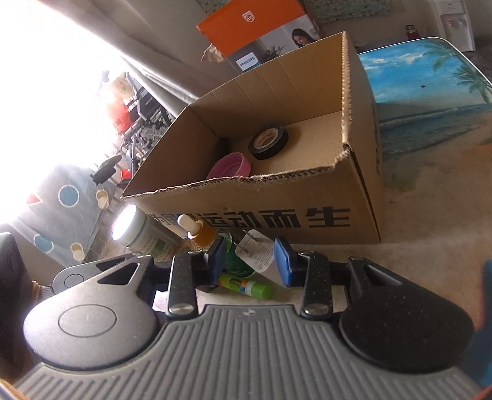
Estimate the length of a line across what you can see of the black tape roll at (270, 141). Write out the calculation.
True span ≈ 6.6 cm
Opposite edges: (251, 153), (286, 131)
Span in the image = √((286 - 251)² + (153 - 131)²) = 41 px
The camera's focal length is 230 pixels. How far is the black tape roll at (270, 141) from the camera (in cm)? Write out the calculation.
Distance from the camera = focal length × true span / span in the image = 230 × 6.6 / 41 = 37.0 cm
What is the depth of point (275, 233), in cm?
22.0
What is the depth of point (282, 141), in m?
0.346
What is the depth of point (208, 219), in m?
0.244
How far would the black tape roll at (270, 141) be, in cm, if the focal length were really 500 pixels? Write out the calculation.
Distance from the camera = focal length × true span / span in the image = 500 × 6.6 / 41 = 80.5 cm
